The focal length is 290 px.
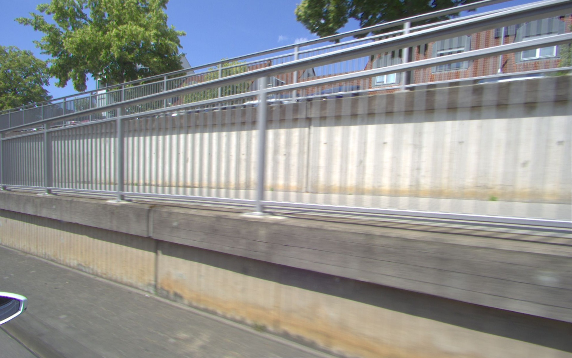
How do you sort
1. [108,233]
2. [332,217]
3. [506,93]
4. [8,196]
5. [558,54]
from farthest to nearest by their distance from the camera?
[8,196]
[506,93]
[108,233]
[332,217]
[558,54]

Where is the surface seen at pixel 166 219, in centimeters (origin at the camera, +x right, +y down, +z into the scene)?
(-133, 37, 322)

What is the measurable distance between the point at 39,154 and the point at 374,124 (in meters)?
6.40

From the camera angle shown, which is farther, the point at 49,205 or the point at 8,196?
the point at 8,196

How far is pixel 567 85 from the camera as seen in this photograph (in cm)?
411

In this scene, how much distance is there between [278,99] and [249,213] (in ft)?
3.65

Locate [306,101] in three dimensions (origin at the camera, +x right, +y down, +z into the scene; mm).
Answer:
(174, -683, 2518)

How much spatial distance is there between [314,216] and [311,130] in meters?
3.85

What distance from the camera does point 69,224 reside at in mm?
4713

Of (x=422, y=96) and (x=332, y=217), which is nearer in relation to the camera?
(x=422, y=96)

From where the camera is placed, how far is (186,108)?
3.24 meters

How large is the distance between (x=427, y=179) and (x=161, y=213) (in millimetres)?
4369

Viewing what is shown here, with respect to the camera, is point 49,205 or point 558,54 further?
point 49,205

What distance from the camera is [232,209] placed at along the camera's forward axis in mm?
3342

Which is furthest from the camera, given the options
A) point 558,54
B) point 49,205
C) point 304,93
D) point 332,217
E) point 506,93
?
point 49,205

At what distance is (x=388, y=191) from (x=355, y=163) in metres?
0.82

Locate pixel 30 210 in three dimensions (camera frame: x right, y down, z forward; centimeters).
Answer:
(-468, 45, 535)

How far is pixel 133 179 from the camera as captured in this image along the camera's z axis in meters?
3.90

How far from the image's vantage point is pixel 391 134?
5.51 meters

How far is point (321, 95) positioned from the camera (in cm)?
239

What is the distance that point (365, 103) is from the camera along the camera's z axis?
86.0 inches

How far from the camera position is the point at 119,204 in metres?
3.75

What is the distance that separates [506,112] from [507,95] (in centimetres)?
27
